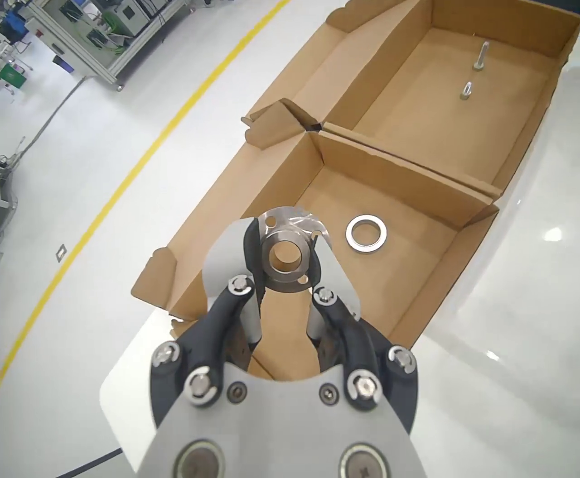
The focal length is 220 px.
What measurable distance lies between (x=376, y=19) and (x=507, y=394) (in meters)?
0.629

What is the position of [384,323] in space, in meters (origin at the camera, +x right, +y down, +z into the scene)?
(0.119, 0.096, 0.249)

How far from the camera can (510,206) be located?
0.795 ft

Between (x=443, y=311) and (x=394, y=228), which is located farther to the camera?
(x=394, y=228)

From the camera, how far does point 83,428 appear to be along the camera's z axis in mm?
1137

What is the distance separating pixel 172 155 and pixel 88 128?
1418 mm

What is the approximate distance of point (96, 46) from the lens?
5.913 ft

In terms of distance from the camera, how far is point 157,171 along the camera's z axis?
5.008 ft

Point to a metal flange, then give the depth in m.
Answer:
(291, 217), 0.126 m

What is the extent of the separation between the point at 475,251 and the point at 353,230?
0.135m

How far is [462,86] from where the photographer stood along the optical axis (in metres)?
0.301

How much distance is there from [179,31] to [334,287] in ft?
10.128

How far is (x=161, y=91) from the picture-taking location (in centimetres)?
180.4

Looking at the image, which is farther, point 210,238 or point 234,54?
point 234,54

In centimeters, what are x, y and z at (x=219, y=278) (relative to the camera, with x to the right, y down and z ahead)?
(-2.9, 1.7, 9.7)

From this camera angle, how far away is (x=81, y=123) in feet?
7.115

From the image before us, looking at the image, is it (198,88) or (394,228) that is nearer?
(394,228)

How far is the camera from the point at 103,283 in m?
1.377
